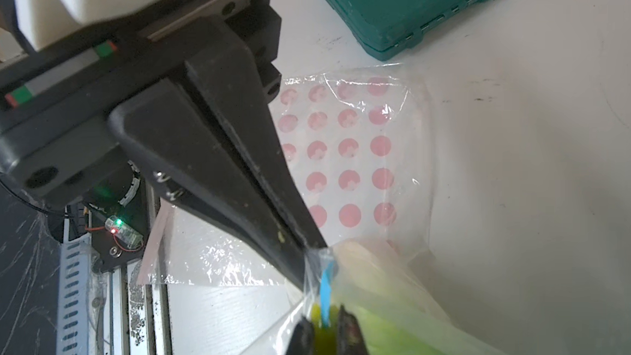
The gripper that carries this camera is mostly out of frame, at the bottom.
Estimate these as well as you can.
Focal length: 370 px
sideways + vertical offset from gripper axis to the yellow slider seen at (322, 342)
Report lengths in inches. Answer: right by 0.0 inches, then up by 0.3 inches
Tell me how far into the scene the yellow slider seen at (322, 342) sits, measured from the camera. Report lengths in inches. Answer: about 3.5 inches
